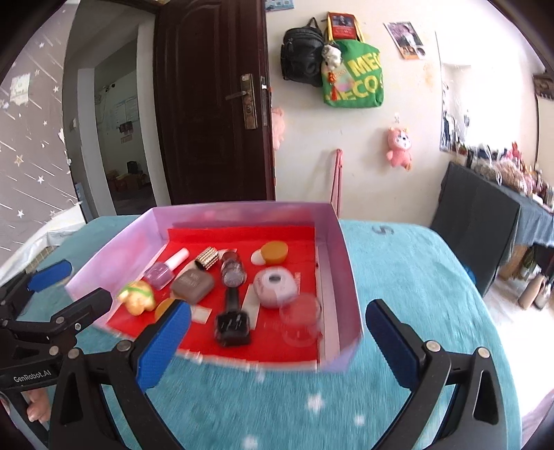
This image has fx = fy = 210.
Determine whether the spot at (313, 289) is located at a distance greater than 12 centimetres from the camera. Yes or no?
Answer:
Yes.
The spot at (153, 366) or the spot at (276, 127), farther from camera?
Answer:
spot at (276, 127)
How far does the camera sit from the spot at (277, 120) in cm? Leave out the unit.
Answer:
100.3
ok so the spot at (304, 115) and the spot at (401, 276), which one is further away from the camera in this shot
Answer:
spot at (304, 115)
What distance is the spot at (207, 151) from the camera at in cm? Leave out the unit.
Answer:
99.0
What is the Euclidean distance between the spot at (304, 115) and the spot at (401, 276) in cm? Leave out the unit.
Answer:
105.6
